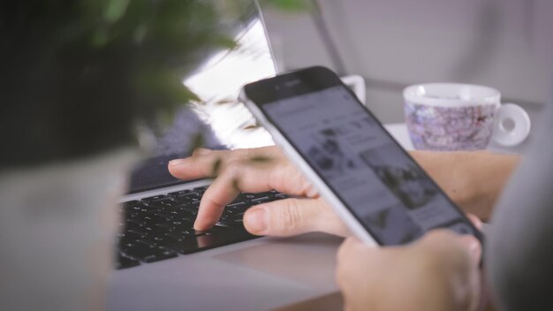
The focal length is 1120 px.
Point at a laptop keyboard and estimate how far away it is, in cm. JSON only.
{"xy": [176, 226], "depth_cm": 83.5}
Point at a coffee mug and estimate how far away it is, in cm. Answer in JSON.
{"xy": [461, 117], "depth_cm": 99.8}
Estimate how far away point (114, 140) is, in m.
0.560
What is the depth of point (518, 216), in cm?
58.7
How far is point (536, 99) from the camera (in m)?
1.257
